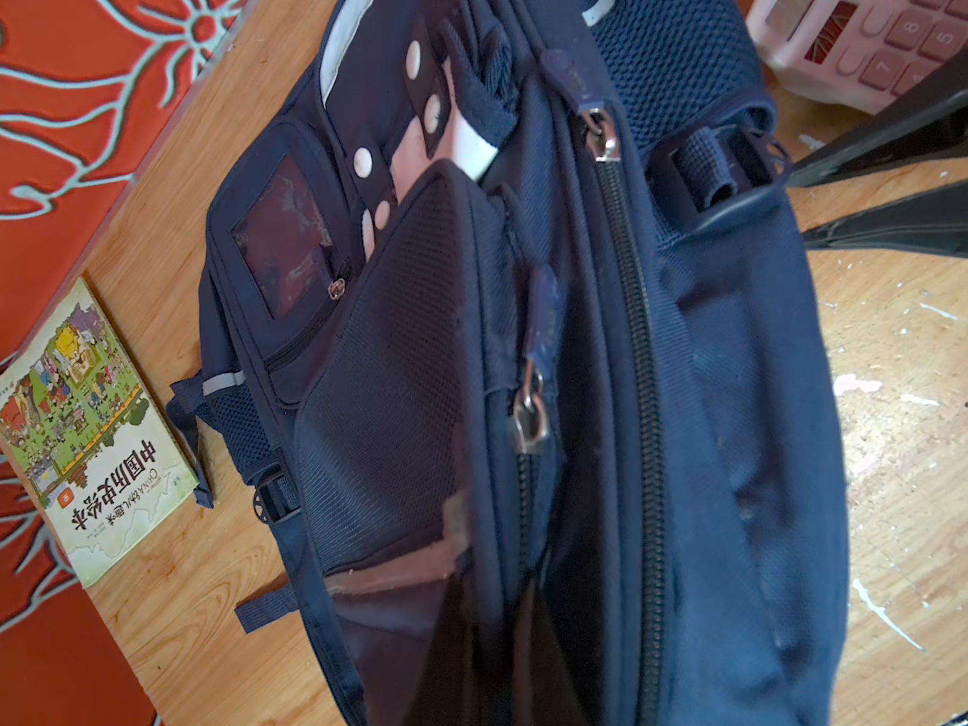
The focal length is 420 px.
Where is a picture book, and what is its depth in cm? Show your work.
Position in the image: (72, 414)
Endpoints: (30, 342), (144, 535)
Apparent size = sqrt((144 - 30)^2 + (535 - 342)^2) = 224 px
Physical size ≈ 23.4 cm
Distance from the camera = focal length * physical size / apparent size = 420 * 23.4 / 224 = 43.9 cm
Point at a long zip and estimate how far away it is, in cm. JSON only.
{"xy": [602, 134], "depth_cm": 11.7}
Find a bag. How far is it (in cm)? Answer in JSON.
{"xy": [512, 383], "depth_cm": 9.9}
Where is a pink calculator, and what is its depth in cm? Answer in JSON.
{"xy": [845, 52], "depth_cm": 23.6}
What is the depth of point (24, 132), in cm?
35.0
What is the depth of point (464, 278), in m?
0.107
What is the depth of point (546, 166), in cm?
12.2
